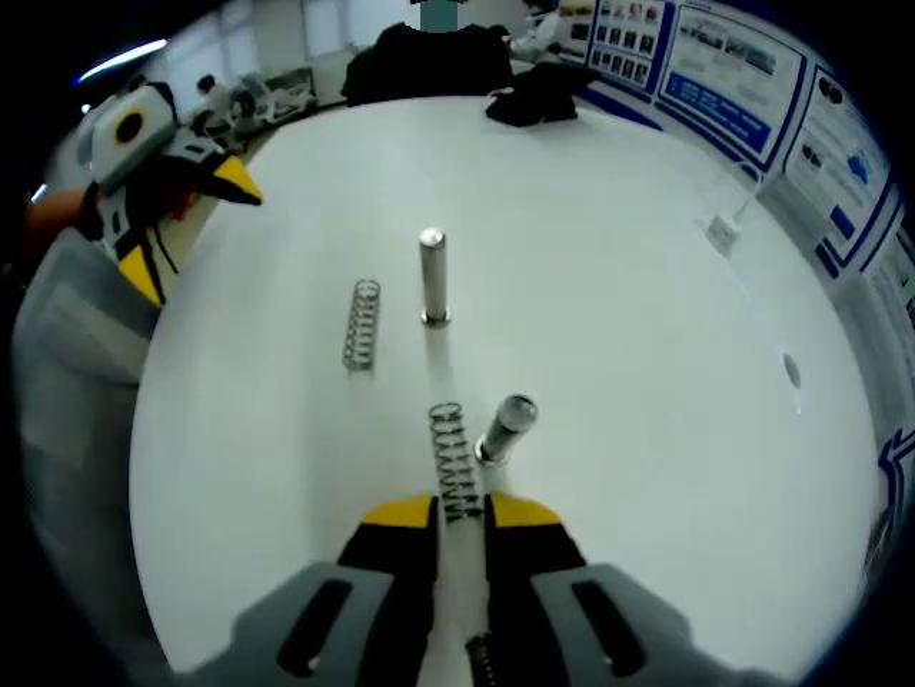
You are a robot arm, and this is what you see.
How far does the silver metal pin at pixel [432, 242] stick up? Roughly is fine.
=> 6 cm
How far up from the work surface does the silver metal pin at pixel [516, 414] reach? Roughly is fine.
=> 6 cm
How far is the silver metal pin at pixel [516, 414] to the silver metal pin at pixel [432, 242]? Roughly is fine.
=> 8 cm
